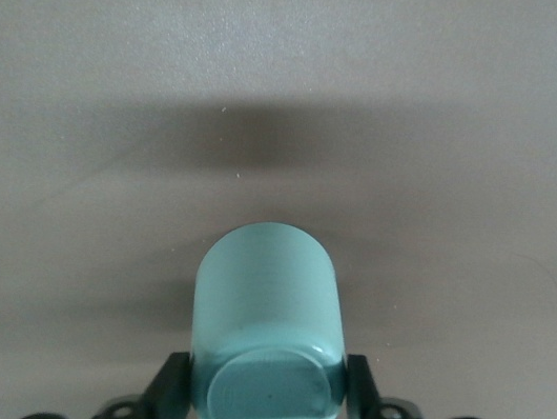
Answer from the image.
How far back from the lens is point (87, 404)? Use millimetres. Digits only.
232

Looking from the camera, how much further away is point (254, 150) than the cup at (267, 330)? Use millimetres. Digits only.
57

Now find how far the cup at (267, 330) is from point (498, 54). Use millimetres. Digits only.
163

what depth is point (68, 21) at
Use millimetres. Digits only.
177

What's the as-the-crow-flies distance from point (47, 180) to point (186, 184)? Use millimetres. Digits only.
64

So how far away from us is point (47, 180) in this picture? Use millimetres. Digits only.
195

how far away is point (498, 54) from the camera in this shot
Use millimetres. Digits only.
187

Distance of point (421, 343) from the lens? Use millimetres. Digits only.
230

